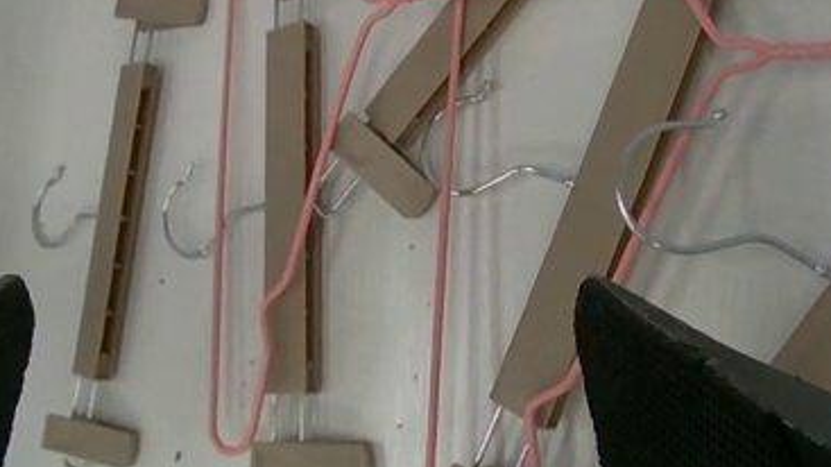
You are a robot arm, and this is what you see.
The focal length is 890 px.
Moving the wooden bar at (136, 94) the least distance sideways to touch a side border, which border, right or left, would it touch?
left

One statement says the wooden bar is right of the image centre; another says it is left. Which should be rejected, the first or the second?
the first

Pulled directly away from the camera, would the silver hook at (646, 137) lead the way ahead of the wooden bar?
no

If the gripper pulled the silver hook sideways toward itself, which way would the silver hook slide, left or right, from the camera's view?
left

With respect to the silver hook, does a leftward slide of the gripper in the camera image move it away from it or toward it?
away from it

